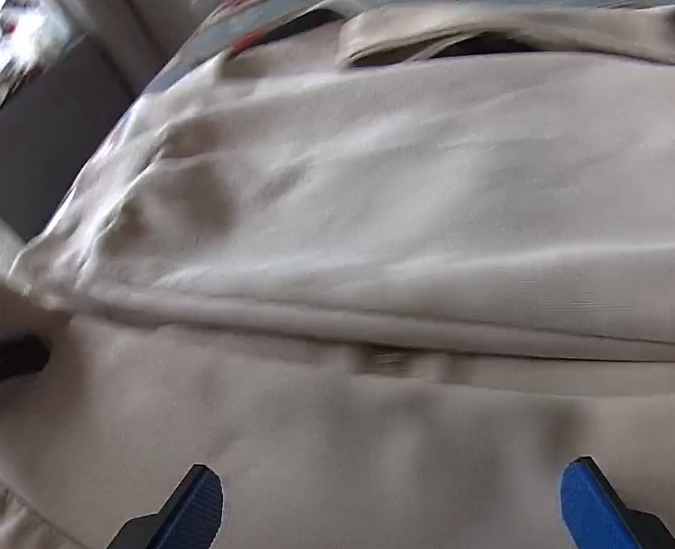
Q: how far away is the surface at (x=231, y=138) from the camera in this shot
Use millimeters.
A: 260 mm
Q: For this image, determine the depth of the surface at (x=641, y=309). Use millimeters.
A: 118 mm
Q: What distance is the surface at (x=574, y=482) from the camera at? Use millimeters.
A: 94 mm
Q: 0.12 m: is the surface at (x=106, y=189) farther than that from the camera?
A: Yes
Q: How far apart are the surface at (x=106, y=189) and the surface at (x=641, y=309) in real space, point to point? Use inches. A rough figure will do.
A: 11 in
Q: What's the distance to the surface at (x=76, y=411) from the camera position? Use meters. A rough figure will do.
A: 0.18 m
